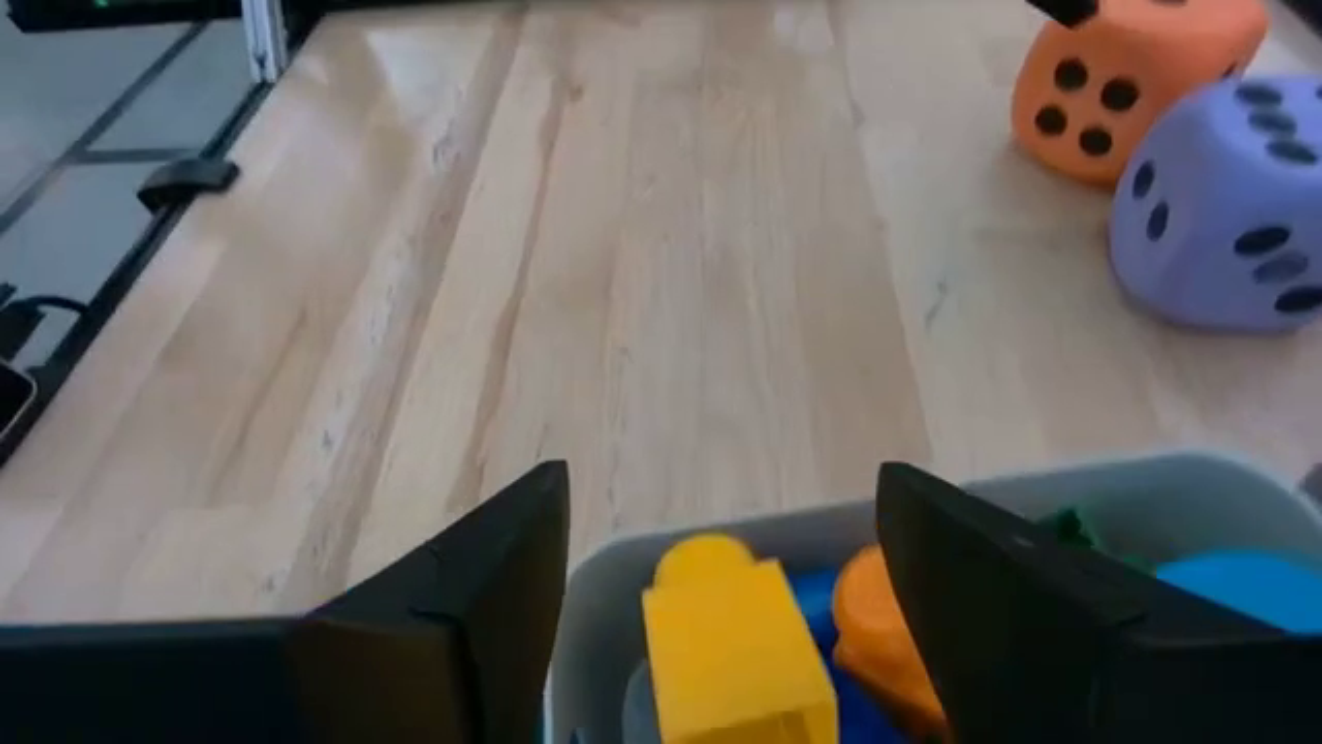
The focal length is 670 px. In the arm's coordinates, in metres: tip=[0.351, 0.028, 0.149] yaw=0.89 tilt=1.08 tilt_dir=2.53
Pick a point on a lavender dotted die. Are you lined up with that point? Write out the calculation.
Lavender dotted die: pixel (1283, 265)
Spot straight below the gripper: (736, 597)
Offset right in the image ≈ 0.218 m
Offset up in the image ≈ 0.143 m
Image right, in the arm's axes = (cos(yaw), sin(yaw)) = (cos(0.89), sin(0.89)) = (0.629, 0.777)
Image up, in the arm's axes = (-sin(yaw), cos(yaw)) = (-0.777, 0.629)
Move = offset right × image right + offset up × image up = 0.218 × (0.629, 0.777) + 0.143 × (-0.777, 0.629) = (0.026, 0.259) m
Target = tip + move = (0.351, 0.028) + (0.026, 0.259) = (0.377, 0.287) m
Distance to move = √(0.026² + 0.259²) = 0.260 m
Lined up (within 0.02 m)? 0.260 ≥ 0.02, so no
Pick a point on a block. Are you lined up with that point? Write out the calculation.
Block: pixel (740, 680)
Spot straight below the gripper: (736, 597)
Offset right in the image ≈ 0.000 m
Offset up in the image ≈ -0.019 m
Image right, in the arm's axes = (cos(yaw), sin(yaw)) = (cos(0.89), sin(0.89)) = (0.629, 0.777)
Image up, in the arm's axes = (-sin(yaw), cos(yaw)) = (-0.777, 0.629)
Move = offset right × image right + offset up × image up = 0.000 × (0.629, 0.777) + (-0.019) × (-0.777, 0.629) = (0.015, -0.012) m
Target = tip + move = (0.351, 0.028) + (0.015, -0.012) = (0.366, 0.016) m
Distance to move = √(0.015² + (-0.012)²) = 0.019 m
Lined up (within 0.02 m)? 0.019 < 0.02, so yes
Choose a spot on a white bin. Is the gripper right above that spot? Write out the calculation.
White bin: pixel (1172, 505)
Spot straight below the gripper: (736, 597)
Offset right in the image ≈ 0.124 m
Offset up in the image ≈ 0.037 m
Image right, in the arm's axes = (cos(yaw), sin(yaw)) = (cos(0.89), sin(0.89)) = (0.629, 0.777)
Image up, in the arm's axes = (-sin(yaw), cos(yaw)) = (-0.777, 0.629)
Move = offset right × image right + offset up × image up = 0.124 × (0.629, 0.777) + 0.037 × (-0.777, 0.629) = (0.049, 0.120) m
Target = tip + move = (0.351, 0.028) + (0.049, 0.120) = (0.400, 0.148) m
Distance to move = √(0.049² + 0.120²) = 0.130 m
Lined up (within 0.02 m)? 0.130 ≥ 0.02, so no
